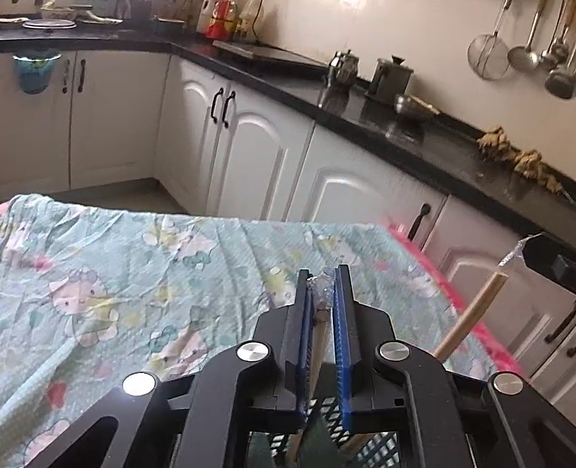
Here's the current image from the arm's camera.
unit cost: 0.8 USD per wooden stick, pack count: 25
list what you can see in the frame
A black gripper, a dark green container with wooden sticks in it, a floral cloth, white cabinets with dark handles, a dark countertop with pots or canisters, and some hanging metal utensils.
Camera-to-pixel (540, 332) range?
60.8 cm
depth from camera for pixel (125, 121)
134.8 cm
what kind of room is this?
A kitchen.
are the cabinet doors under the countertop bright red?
No, they're white.
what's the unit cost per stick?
The unit cost is 0.8 USD per wooden stick.
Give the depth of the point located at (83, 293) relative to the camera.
41.1 cm
